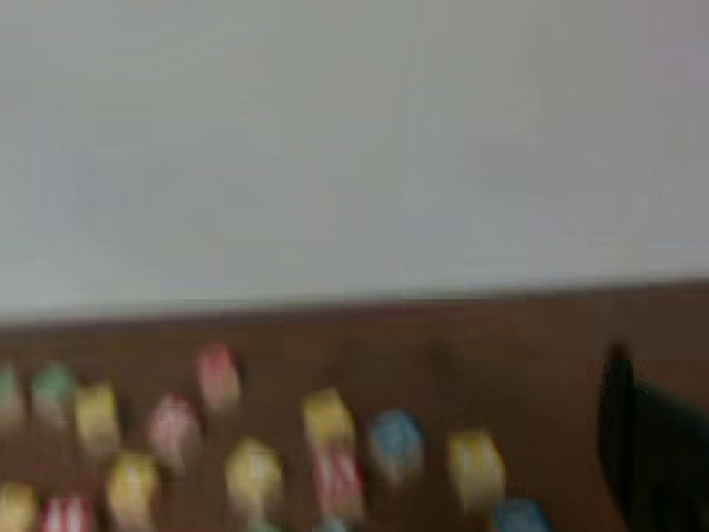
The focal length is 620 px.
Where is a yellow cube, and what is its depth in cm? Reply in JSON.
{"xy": [478, 471], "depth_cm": 44.2}
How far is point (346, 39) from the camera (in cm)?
51.4
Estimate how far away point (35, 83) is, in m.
0.54
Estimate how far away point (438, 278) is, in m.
0.63
